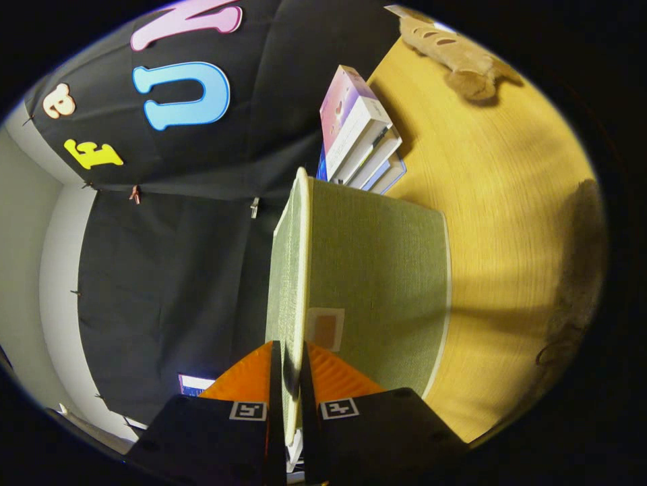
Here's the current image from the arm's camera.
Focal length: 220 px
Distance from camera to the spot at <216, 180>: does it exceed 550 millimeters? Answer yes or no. yes
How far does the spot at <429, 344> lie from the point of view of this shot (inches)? 7.0 inches or so.
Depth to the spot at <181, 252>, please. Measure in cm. Its depth is about 91.1 centimeters.
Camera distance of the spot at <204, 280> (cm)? About 90.2 centimeters.
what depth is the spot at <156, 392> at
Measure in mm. Estimated at 625 millimeters.
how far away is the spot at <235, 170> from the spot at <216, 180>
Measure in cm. The distance is about 13.8 centimeters.
